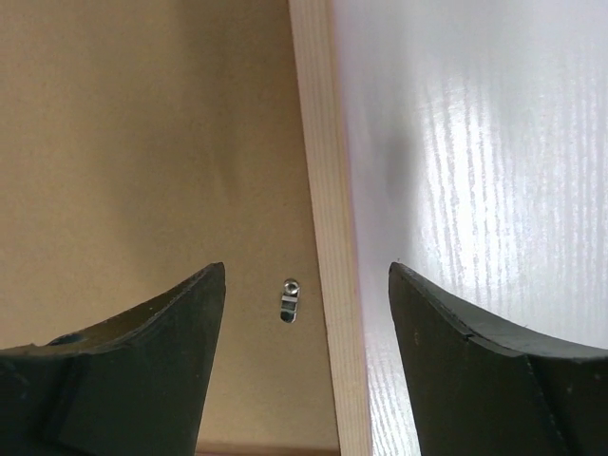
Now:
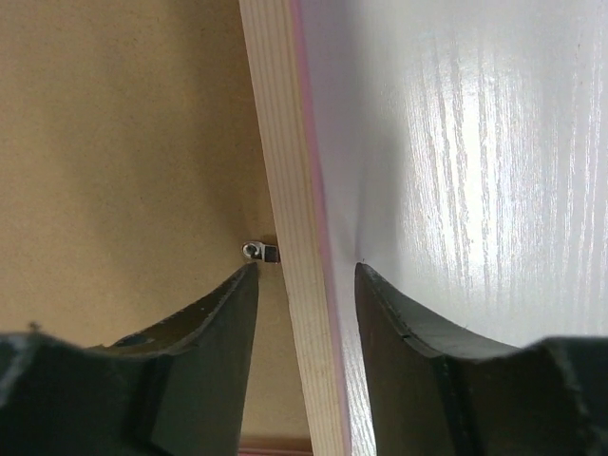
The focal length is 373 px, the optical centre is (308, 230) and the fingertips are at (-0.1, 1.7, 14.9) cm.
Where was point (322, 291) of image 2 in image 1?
[356, 322]
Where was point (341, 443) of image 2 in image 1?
[366, 453]
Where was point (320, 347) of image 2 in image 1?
[353, 369]
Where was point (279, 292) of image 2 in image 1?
[315, 322]
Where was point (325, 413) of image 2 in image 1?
[354, 427]
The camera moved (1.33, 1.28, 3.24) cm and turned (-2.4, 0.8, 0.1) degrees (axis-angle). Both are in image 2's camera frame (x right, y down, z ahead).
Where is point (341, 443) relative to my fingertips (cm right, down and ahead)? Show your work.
Same point in image 1: (366, 453)
Lens distortion: small
Without the rotation = (366, 453) rotated by (2.4, -0.8, -0.1) degrees = (360, 432)
Parallax in x = 360 − 341 = 19 px
Pixels from centre = 360 − 308 = 52 px
Depth = (focal length × move right − pixels from centre × move ahead) / parallax = (373 × 1.33 − 52 × 3.24) / 19 = (496.09 − 168.48) / 19 = 327.61 / 19 = 17.2 cm
Right of the camera = (x − centre x) × depth / focal length = (341 − 308) × 17.2 / 373 = 1.5 cm
Down from the camera = (y − centre y) × depth / focal length = (443 − 230) × 17.2 / 373 = 9.8 cm
From the fingertips = (right, down, depth) − fingertips = (1.5, 9.8, 17.2) − (-0.1, 1.7, 14.9) = (1.6, 8.1, 2.3) cm
If I closed now, would that point be between the fingertips? no
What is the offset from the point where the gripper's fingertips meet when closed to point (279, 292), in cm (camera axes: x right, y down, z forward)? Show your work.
Same point in image 1: (315, 322)
Lens distortion: small
Without the rotation = (315, 322) rotated by (2.4, -0.8, -0.1) degrees = (310, 306)
Parallax in x = 310 − 279 = 31 px
Pixels from centre = 310 − 308 = 2 px
Depth = (focal length × move right − pixels from centre × move ahead) / parallax = (373 × 1.33 − 2 × 3.24) / 31 = (496.09 − 6.48) / 31 = 489.61 / 31 = 15.8 cm
Right of the camera = (x − centre x) × depth / focal length = (279 − 308) × 15.8 / 373 = -1.2 cm
Down from the camera = (y − centre y) × depth / focal length = (292 − 230) × 15.8 / 373 = 2.6 cm
From the fingertips = (right, down, depth) − fingertips = (-1.2, 2.6, 15.8) − (-0.1, 1.7, 14.9) = (-1.1, 0.9, 0.9) cm
If I closed now, would that point be between the fingertips? maybe
